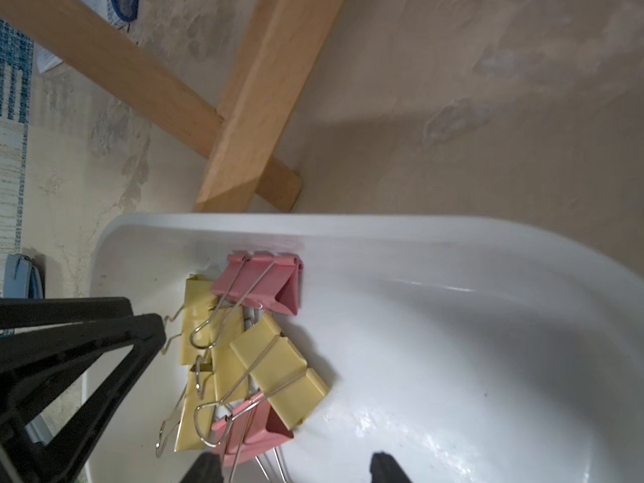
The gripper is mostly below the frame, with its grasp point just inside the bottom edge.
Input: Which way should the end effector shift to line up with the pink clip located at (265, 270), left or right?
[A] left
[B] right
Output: A
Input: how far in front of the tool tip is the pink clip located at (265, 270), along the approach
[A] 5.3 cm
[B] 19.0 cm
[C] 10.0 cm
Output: C
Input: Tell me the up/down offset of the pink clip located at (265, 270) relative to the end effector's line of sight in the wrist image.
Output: Up: 1.4 cm.
